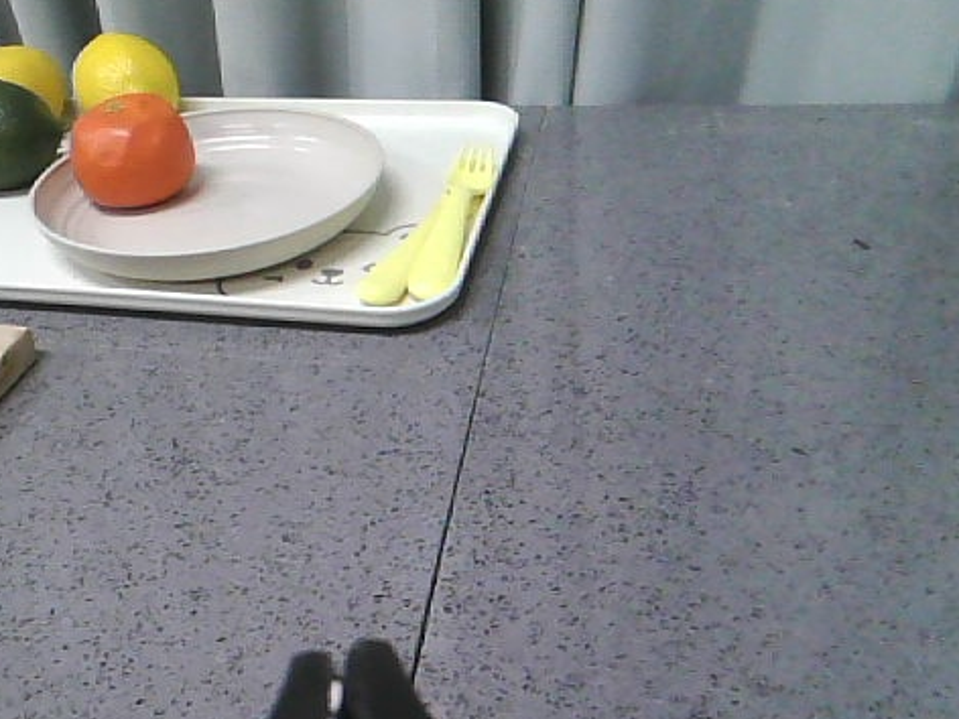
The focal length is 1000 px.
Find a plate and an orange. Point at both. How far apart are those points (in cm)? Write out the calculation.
Plate: pixel (283, 179), depth ≈ 61.2 cm
Orange: pixel (133, 147), depth ≈ 55.9 cm
Difference in the image plane ≈ 8.1 cm
Depth difference = 61.2 - 55.9 = 5.3 cm
Total distance = √(difference in the image plane² + depth difference²) = √(8.1² + 5.3²) = 9.7 cm
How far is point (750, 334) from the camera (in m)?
0.449
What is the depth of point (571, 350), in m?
0.450
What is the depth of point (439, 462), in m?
0.396
